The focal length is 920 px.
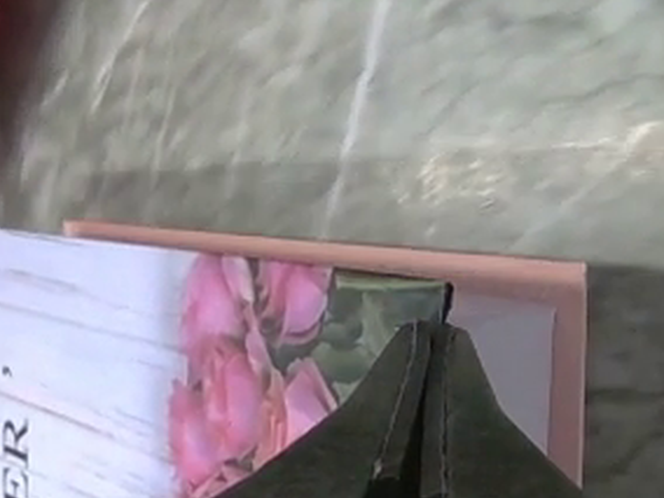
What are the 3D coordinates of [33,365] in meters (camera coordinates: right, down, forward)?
(-0.085, 0.034, 0.280)

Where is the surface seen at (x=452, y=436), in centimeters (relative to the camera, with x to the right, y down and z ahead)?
(1.3, 1.9, 9.5)

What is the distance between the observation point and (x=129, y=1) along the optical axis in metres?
0.319

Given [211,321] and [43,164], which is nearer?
[211,321]

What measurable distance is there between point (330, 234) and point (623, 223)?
0.291 feet

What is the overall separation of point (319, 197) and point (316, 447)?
177mm

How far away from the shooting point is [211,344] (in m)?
0.228

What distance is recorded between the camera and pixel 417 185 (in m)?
0.247

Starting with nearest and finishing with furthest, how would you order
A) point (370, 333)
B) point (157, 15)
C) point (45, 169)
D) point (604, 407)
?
point (370, 333), point (604, 407), point (157, 15), point (45, 169)

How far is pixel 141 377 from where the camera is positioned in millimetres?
248

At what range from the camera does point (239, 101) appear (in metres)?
0.288

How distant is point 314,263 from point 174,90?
8.2 centimetres

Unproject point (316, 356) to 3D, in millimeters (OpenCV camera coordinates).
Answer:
(-3, 23, 204)

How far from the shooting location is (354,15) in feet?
0.848

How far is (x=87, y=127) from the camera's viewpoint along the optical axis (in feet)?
1.095

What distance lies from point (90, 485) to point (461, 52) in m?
0.155

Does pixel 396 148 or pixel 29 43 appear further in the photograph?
pixel 29 43

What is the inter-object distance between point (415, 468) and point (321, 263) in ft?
0.572

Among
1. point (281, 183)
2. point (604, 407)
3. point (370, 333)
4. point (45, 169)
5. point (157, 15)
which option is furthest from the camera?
point (45, 169)

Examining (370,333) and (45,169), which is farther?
(45,169)

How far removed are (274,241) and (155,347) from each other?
53 mm

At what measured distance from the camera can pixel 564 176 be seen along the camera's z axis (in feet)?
0.718

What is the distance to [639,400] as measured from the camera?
0.684 feet
